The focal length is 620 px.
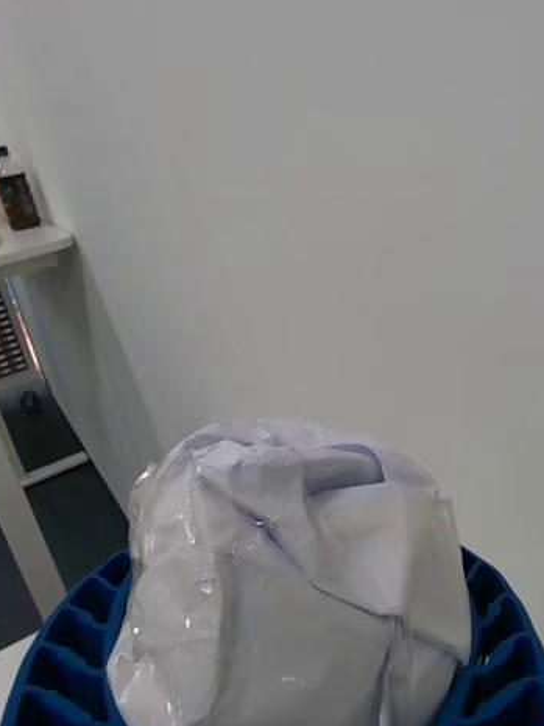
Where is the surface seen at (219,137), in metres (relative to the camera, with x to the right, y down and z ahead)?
(-0.046, -0.196, 0.534)

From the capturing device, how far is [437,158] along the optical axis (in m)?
0.323

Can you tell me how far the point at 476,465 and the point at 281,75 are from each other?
0.950ft

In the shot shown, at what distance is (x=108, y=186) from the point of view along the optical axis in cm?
89.1

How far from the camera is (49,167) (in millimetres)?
1211

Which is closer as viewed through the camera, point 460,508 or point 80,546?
point 460,508

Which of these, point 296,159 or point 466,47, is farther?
point 296,159

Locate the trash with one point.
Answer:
[290, 630]

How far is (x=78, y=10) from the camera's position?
74.0 cm

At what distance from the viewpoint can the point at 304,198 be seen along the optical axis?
44.9 centimetres

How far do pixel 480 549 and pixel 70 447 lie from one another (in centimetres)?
262.0

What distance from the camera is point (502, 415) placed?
34.4 cm

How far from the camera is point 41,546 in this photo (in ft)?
4.819

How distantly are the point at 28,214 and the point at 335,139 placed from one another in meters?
1.206

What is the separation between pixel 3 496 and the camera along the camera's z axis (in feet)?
4.556

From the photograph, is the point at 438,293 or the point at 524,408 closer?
the point at 524,408

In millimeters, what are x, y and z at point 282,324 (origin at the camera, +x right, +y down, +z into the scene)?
(10, -34, 548)

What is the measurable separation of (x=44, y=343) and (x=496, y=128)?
2.497m
